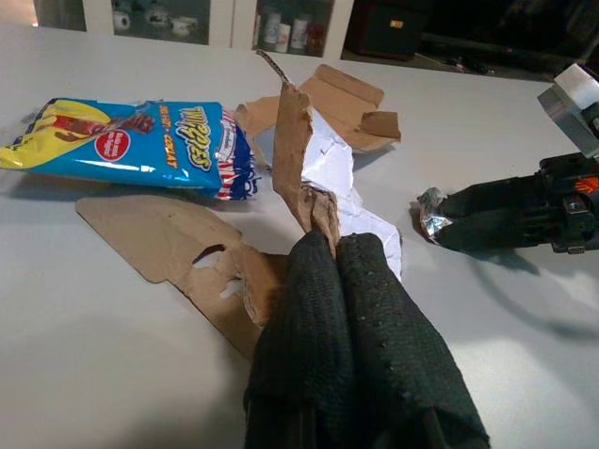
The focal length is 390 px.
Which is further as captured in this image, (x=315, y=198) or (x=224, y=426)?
(x=224, y=426)

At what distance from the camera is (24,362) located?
14.7 cm

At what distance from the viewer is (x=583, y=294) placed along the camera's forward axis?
9.80 inches

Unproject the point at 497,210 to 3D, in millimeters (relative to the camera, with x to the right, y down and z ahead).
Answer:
(127, -9, 243)

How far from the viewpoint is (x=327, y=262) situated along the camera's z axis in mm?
78

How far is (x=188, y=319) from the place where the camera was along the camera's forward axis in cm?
17.6

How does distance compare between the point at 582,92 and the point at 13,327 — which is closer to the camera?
the point at 13,327

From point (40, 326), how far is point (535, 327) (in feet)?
0.819

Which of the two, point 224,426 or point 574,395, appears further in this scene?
point 574,395

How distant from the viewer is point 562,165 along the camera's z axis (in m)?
0.223

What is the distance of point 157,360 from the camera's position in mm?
158

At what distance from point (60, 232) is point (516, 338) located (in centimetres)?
25.2

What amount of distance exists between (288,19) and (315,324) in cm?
121.7

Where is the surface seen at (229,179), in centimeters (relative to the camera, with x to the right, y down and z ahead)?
(-4.2, -2.7, 23.4)

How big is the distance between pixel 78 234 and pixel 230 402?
0.124 m

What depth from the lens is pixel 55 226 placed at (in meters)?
0.207

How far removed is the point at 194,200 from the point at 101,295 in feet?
0.281

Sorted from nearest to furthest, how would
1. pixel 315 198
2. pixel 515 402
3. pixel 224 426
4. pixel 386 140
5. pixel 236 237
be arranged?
pixel 315 198 < pixel 224 426 < pixel 515 402 < pixel 236 237 < pixel 386 140

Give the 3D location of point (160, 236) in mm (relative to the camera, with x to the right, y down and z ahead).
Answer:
(-76, 7, 212)

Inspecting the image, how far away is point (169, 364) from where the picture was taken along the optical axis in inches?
6.18

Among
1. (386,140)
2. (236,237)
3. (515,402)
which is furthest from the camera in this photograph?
(386,140)

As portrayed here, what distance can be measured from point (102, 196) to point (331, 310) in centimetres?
21.0

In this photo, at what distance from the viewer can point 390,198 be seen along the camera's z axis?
305 mm
